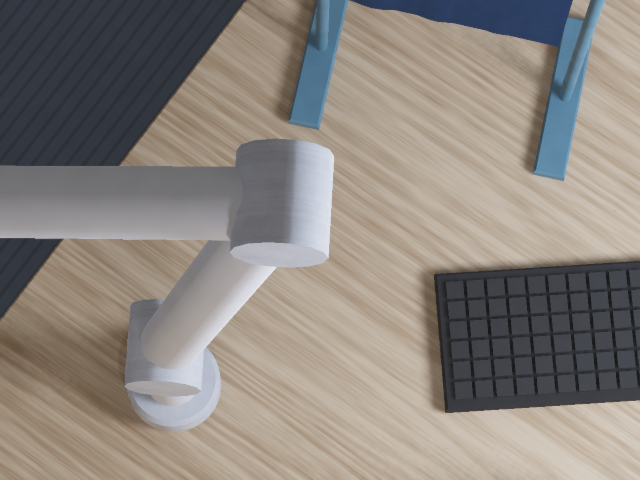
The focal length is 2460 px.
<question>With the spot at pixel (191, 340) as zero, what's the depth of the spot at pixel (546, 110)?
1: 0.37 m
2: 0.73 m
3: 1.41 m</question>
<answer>1</answer>
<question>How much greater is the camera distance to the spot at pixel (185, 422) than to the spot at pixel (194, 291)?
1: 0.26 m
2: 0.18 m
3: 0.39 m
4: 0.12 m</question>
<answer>3</answer>
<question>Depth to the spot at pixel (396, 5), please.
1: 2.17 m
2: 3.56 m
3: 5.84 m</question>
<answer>1</answer>
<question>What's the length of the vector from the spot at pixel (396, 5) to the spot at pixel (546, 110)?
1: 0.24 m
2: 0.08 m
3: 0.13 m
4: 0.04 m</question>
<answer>1</answer>
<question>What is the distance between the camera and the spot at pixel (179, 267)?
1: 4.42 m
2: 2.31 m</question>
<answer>2</answer>
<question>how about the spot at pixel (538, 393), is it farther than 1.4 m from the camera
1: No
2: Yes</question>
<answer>2</answer>
